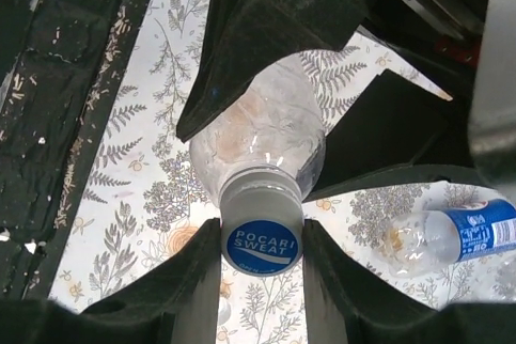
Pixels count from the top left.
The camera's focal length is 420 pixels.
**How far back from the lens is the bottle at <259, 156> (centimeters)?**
about 17 cm

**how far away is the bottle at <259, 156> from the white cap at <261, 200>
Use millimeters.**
about 28 mm

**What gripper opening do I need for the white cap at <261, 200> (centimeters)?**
about 3 cm

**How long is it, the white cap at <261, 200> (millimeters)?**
about 39 mm

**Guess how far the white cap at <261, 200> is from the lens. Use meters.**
about 0.14 m

